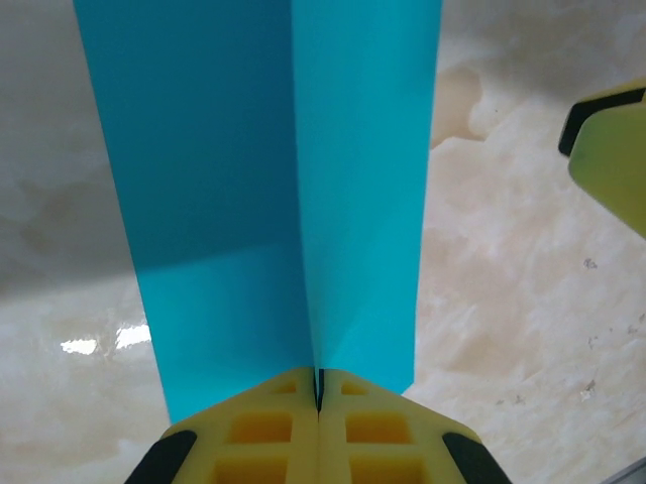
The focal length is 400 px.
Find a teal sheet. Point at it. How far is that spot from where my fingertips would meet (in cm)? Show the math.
Where the fingertips would meet: pixel (319, 390), depth ~ 9.4 cm
Teal sheet: pixel (265, 123), depth ~ 10.6 cm
Forward = object depth - fingertip depth = 10.6 - 9.4 = 1.2 cm
Right of the fingertips ~ -1.4 cm
Down from the fingertips ~ -6.7 cm
Total distance = sqrt(forward**2 + right**2 + down**2) = sqrt(1.2**2 + (-1.4)**2 + (-6.7)**2) = 6.9 cm
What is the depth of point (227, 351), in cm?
12.9
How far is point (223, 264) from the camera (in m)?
0.117
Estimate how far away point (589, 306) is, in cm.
21.5
